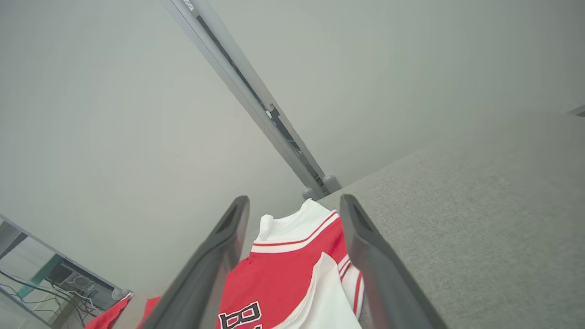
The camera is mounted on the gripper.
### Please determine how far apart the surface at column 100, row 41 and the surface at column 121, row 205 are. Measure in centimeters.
approximately 47.0 cm

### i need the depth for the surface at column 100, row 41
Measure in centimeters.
approximately 48.1 cm

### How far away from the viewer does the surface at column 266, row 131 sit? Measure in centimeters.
approximately 59.7 cm

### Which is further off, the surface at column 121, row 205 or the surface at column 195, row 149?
the surface at column 121, row 205

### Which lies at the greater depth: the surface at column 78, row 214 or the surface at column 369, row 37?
the surface at column 78, row 214

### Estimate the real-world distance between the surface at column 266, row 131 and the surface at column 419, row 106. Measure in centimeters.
approximately 38.8 cm

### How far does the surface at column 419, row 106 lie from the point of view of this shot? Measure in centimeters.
approximately 55.0 cm

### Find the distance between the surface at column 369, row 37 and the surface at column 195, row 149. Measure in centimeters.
approximately 50.4 cm

